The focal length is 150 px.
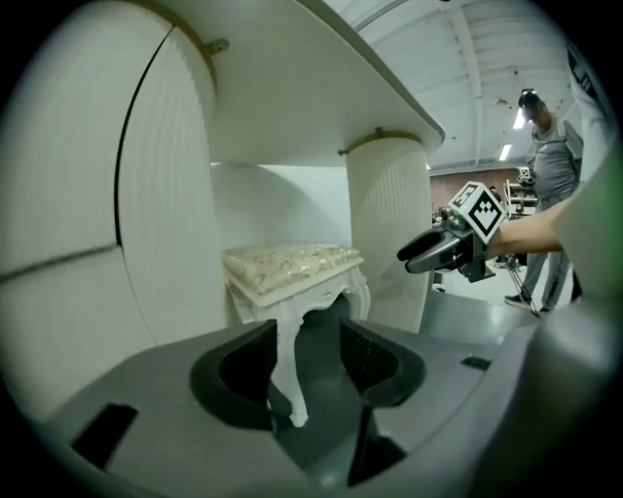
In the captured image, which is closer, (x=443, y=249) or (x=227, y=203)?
(x=443, y=249)

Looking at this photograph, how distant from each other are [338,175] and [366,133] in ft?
1.446

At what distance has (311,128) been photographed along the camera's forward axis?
322mm

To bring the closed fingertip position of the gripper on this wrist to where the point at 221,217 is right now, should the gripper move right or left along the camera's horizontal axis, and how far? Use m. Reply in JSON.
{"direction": "left", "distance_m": 0.329}

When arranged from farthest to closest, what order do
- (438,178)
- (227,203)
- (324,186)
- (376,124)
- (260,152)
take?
(438,178) > (324,186) > (227,203) > (260,152) > (376,124)

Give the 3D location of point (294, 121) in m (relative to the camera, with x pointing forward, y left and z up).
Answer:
(0.283, 0.038, 0.302)

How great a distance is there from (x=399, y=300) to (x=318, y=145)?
546 millimetres

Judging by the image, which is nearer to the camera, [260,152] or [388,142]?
[388,142]

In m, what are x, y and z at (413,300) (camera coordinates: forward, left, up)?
(0.384, -0.314, -0.160)

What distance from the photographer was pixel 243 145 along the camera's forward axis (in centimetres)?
36.0

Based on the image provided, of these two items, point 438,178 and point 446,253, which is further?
point 438,178

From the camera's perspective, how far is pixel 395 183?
345mm

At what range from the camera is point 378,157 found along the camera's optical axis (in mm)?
348

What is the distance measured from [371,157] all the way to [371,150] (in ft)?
0.067

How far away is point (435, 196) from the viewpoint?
13.627ft

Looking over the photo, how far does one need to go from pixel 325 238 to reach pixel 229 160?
561 millimetres

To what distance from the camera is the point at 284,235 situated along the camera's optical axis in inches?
24.85

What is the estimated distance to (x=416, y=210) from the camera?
0.346 metres

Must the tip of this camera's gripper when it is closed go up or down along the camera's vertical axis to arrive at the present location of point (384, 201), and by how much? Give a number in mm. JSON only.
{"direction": "up", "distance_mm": 181}

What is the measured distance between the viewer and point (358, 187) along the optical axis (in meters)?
0.418

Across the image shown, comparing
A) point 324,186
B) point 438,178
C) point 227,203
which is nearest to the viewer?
point 227,203

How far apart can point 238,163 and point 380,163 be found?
1.613 feet

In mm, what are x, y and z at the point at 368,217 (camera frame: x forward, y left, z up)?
(412, -170, 91)

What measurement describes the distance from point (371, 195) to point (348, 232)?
1.594 ft

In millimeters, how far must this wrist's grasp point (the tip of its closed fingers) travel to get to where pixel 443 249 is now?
225

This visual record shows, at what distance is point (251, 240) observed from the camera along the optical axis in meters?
0.550

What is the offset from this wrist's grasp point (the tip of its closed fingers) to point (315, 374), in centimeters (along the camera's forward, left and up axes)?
(25.3, -0.8, -33.2)
